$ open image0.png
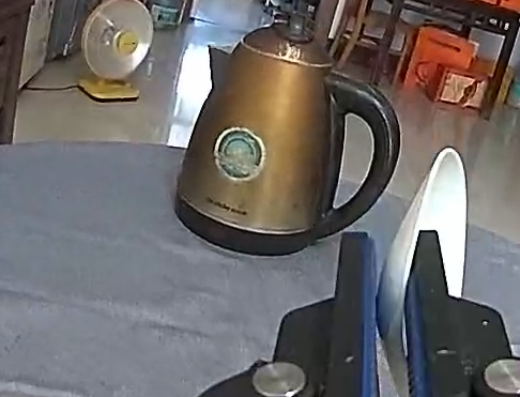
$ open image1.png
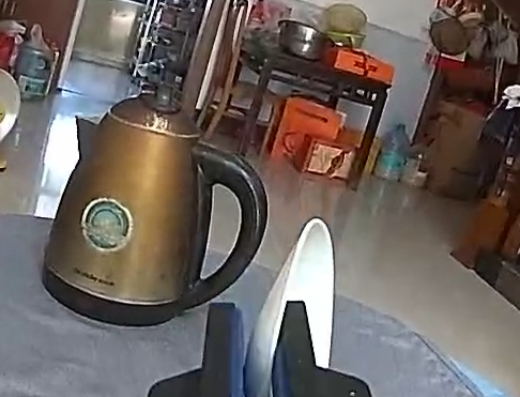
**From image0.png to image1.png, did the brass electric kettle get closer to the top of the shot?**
no

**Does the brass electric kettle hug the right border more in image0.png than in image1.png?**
yes

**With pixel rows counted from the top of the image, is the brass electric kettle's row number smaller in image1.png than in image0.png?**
no

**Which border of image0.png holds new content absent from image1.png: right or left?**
left

